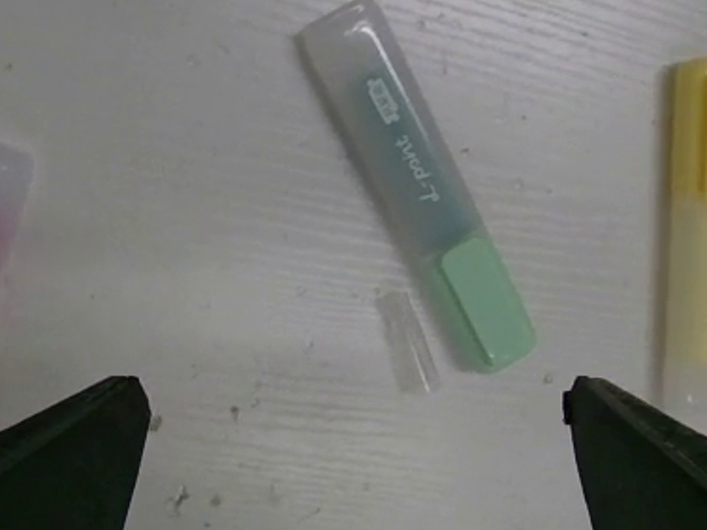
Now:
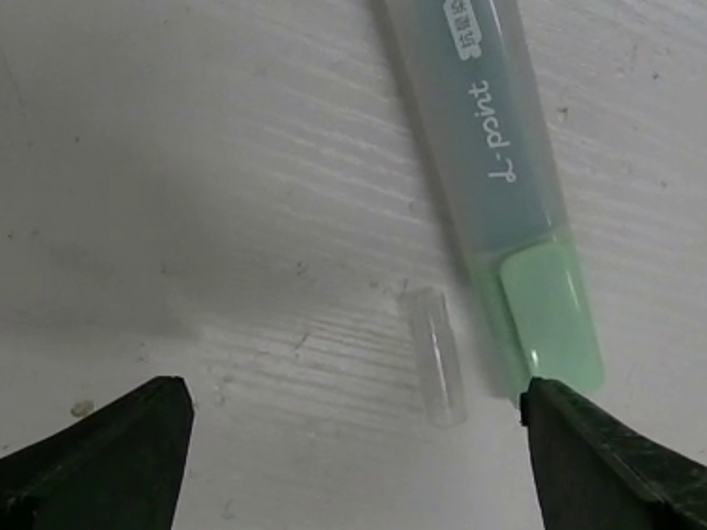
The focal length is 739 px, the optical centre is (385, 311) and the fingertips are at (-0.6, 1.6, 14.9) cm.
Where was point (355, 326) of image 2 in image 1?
[345, 329]
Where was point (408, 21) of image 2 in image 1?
[347, 106]
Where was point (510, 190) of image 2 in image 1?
[436, 206]
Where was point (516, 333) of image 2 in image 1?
[464, 313]
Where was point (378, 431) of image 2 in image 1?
[377, 410]
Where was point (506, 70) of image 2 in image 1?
[418, 126]
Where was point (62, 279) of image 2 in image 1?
[130, 324]
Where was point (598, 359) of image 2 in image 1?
[530, 327]
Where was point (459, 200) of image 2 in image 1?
[402, 220]
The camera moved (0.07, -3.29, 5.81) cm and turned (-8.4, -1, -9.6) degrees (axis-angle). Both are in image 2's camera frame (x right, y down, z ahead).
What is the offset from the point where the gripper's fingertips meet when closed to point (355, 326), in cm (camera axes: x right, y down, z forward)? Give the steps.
Match in image 1: (345, 329)
Lens distortion: small
With the camera's turn undone = (345, 329) rotated by (8.4, 1, 9.6) degrees = (364, 215)
Shift in y = 215 - 326 = -111 px
Pixels from centre = 215 - 311 = -96 px
Depth = (focal length × move down - pixels from centre × move ahead) / shift = (739 × (-3.29) - (-96) × 5.81) / (-111) = (-2431.31 - (-557.76)) / (-111) = -1873.55 / (-111) = 16.9 cm
Right of the camera = (x - centre x) × depth / focal length = (355 - 385) × 16.9 / 739 = -0.7 cm
Down from the camera = (y - centre y) × depth / focal length = (326 - 311) × 16.9 / 739 = 0.3 cm
From the fingertips = (right, down, depth) - fingertips = (-0.7, 0.3, 16.9) - (-0.6, 1.6, 14.9) = (-0.1, -1.3, 2.0) cm
Between the fingers? no
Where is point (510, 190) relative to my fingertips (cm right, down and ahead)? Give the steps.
Match in image 1: (436, 206)
Lens distortion: small
With the camera's turn undone = (436, 206) rotated by (8.4, 1, 9.6) degrees = (477, 104)
Shift in y = 104 - 190 = -86 px
Pixels from centre = 104 - 311 = -207 px
Depth = (focal length × move down - pixels from centre × move ahead) / shift = (739 × (-3.29) - (-207) × 5.81) / (-86) = (-2431.31 - (-1202.67)) / (-86) = -1228.64 / (-86) = 14.3 cm
Right of the camera = (x - centre x) × depth / focal length = (510 - 385) × 14.3 / 739 = 2.4 cm
Down from the camera = (y - centre y) × depth / focal length = (190 - 311) × 14.3 / 739 = -2.3 cm
From the fingertips = (right, down, depth) - fingertips = (2.4, -2.3, 14.3) - (-0.6, 1.6, 14.9) = (3.0, -3.9, -0.6) cm
Between the fingers? no
